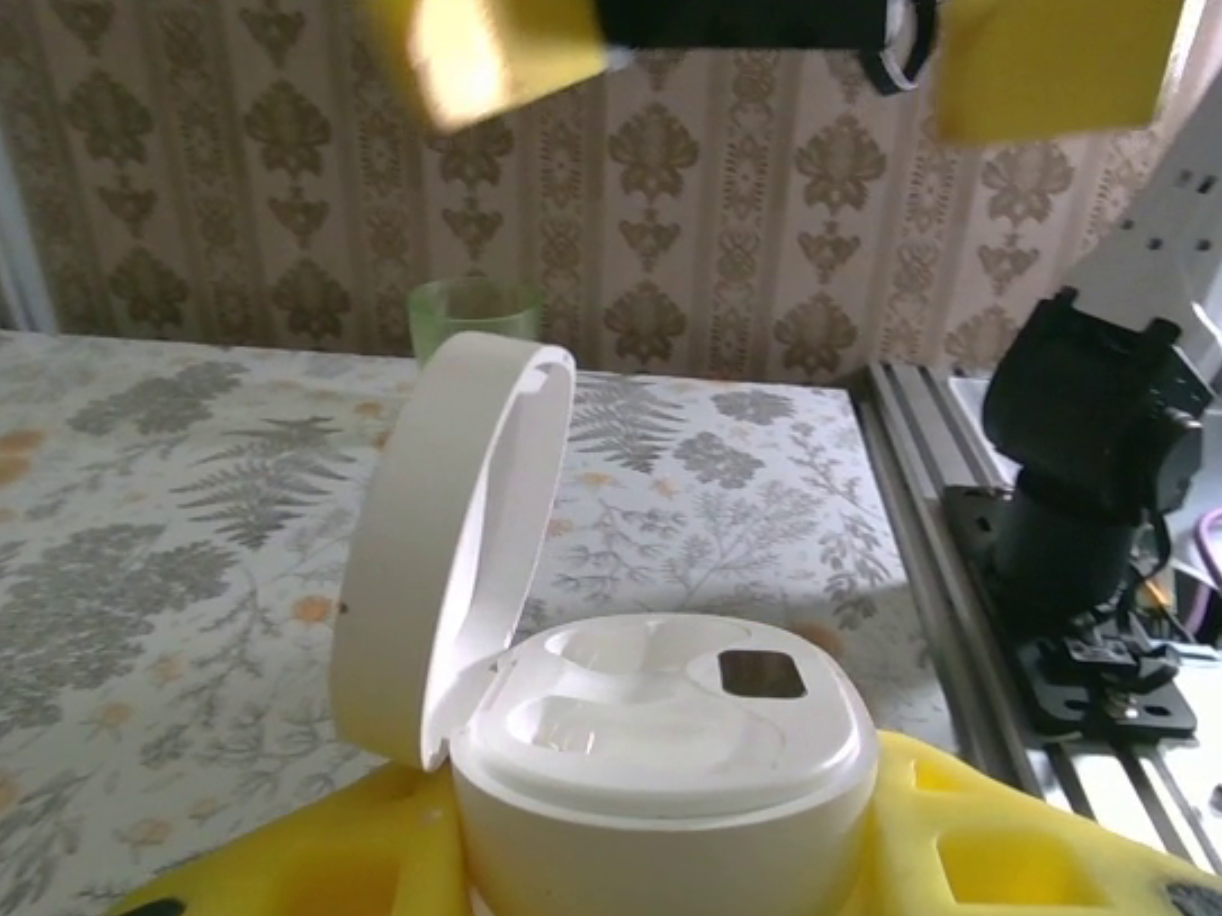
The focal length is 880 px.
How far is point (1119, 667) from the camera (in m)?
0.394
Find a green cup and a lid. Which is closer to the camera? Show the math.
Green cup: at (520, 309), depth ≈ 56.9 cm
Lid: at (446, 541), depth ≈ 6.6 cm
Comparison: 6.6 < 56.9
Closer: lid
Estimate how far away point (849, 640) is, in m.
0.423
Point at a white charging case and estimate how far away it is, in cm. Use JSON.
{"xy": [665, 770], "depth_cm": 6.8}
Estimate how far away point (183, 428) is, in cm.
57.3
